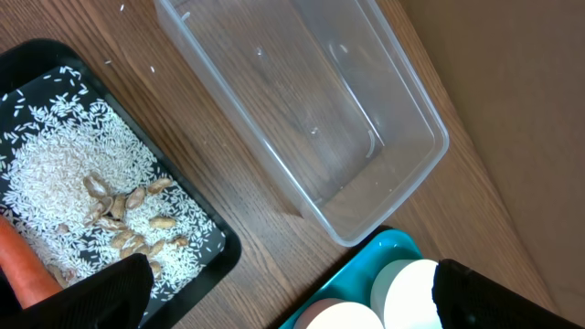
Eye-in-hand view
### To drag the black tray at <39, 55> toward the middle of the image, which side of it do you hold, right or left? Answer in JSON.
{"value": "right"}

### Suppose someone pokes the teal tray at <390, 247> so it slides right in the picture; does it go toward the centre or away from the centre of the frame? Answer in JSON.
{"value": "away from the centre"}

